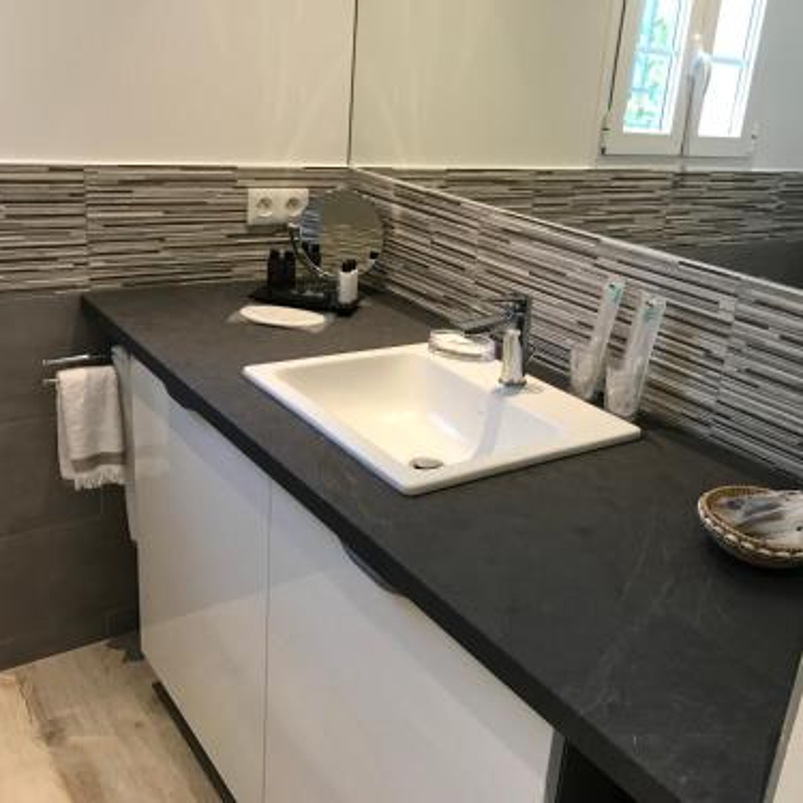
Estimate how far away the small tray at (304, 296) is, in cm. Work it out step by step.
Opposite edges: (255, 288), (360, 305)
Real size parallel to the image plane ≈ 22.8 cm
Size in pixels = √((360 − 255)² + (305 − 288)²) = 106 px
Focal length ≈ 880 px
Depth = focal length × real size / size in pixels = 880 × 22.8 / 106 = 189.3 cm
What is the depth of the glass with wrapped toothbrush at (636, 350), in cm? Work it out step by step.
Opposite edges: (648, 292), (616, 415)
Real size parallel to the image plane ≈ 20.1 cm
Size in pixels = √((648 − 616)² + (415 − 292)²) = 127 px
Depth = focal length × real size / size in pixels = 880 × 20.1 / 127 = 139.3 cm
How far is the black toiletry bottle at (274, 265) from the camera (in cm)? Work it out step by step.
Opposite edges: (274, 248), (274, 287)
Real size parallel to the image plane ≈ 8.5 cm
Size in pixels = 287 − 248 = 39 px
Depth = focal length × real size / size in pixels = 880 × 8.5 / 39 = 191.8 cm
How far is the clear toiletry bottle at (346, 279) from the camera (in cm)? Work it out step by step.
Opposite edges: (348, 258), (346, 306)
Real size parallel to the image plane ≈ 10.3 cm
Size in pixels = √((348 − 346)² + (306 − 258)²) = 48 px
Depth = focal length × real size / size in pixels = 880 × 10.3 / 48 = 188.8 cm
